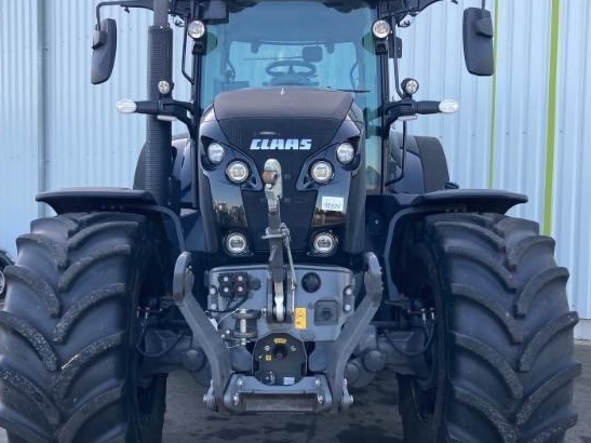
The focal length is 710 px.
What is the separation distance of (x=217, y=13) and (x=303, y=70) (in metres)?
0.57

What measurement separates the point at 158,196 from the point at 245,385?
1.43m

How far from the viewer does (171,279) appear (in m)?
3.87

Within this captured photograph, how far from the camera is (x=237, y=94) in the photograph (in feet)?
11.5

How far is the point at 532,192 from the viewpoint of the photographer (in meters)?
7.72

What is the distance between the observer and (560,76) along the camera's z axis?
24.8 feet

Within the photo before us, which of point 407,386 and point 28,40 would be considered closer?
point 407,386

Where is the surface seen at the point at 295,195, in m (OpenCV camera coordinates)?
(0.00, -0.12, 3.23)

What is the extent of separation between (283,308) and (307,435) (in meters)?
1.66

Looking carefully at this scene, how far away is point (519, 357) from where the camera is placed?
296 centimetres

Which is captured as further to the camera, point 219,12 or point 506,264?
point 219,12

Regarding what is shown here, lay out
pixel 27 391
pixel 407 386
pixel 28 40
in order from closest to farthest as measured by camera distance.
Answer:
1. pixel 27 391
2. pixel 407 386
3. pixel 28 40

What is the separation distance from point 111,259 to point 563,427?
2.10 m

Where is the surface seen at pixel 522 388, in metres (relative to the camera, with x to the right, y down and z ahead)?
(0.95, 0.70, 2.94)

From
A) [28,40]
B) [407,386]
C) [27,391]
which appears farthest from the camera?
[28,40]

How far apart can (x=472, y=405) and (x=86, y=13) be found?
9.88 metres

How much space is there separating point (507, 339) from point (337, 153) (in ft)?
3.61

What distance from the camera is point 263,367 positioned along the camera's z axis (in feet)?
9.88

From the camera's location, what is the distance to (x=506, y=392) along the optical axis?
116 inches

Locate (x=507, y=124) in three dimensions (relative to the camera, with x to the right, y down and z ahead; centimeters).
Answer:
(231, -105, 786)

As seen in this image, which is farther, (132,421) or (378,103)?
(378,103)

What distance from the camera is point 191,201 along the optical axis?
4.20 m

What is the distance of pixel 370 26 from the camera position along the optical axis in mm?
4142
